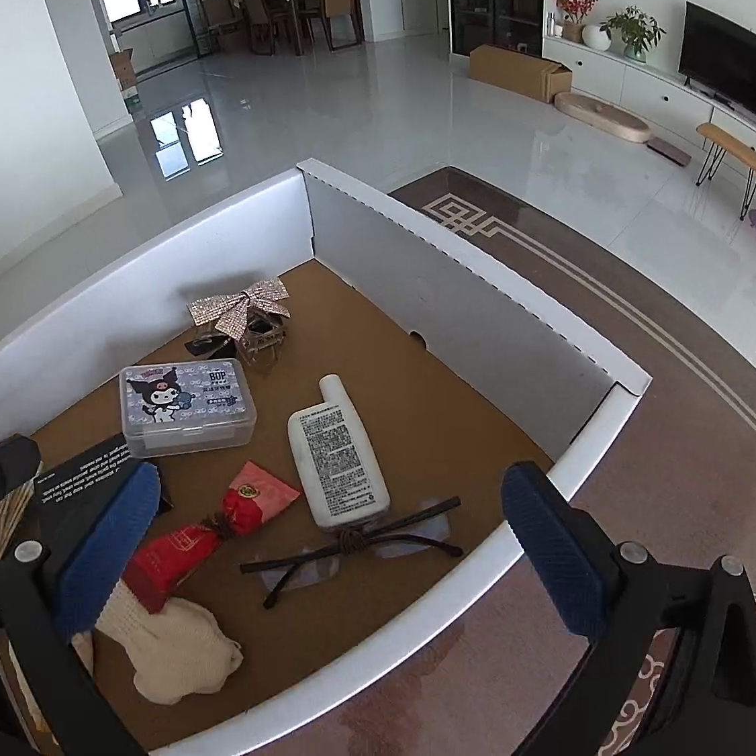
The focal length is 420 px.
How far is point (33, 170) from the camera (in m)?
1.556
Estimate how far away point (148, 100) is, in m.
3.065
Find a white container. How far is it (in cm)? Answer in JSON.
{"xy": [176, 405], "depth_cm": 25.6}
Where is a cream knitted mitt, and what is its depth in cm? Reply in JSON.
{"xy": [180, 654], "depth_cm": 17.1}
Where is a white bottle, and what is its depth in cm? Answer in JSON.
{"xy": [340, 475], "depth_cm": 24.8}
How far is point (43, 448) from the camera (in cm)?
29.5
